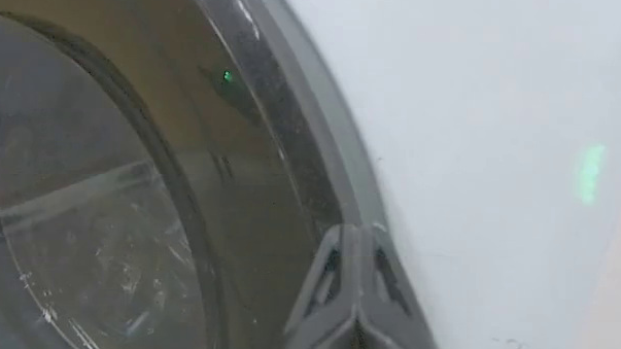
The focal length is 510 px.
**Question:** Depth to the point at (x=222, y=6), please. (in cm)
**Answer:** Its depth is about 16.8 centimetres.

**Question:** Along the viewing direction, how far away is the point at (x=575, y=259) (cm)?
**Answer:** Estimated at 16.5 centimetres.

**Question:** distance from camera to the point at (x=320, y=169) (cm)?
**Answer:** The point at (x=320, y=169) sits about 16.7 centimetres away.

